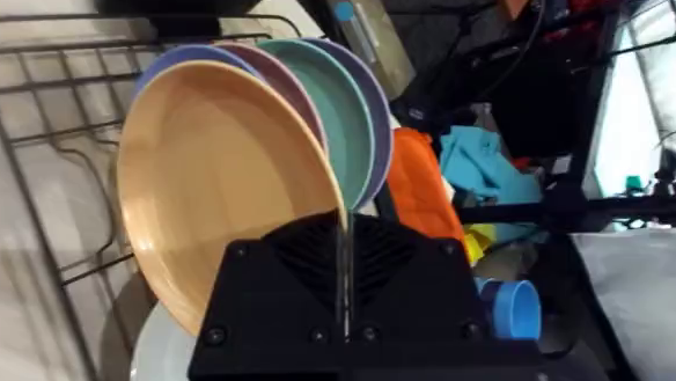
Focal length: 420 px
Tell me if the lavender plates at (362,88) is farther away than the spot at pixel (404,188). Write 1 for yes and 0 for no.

0

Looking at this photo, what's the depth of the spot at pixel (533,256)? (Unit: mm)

2046 mm.

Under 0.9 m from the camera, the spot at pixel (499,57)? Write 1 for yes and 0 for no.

0

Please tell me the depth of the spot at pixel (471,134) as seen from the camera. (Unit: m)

2.030 m.

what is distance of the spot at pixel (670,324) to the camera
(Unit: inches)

55.3 in.

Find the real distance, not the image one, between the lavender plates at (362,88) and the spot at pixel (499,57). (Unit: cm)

223.9 cm.

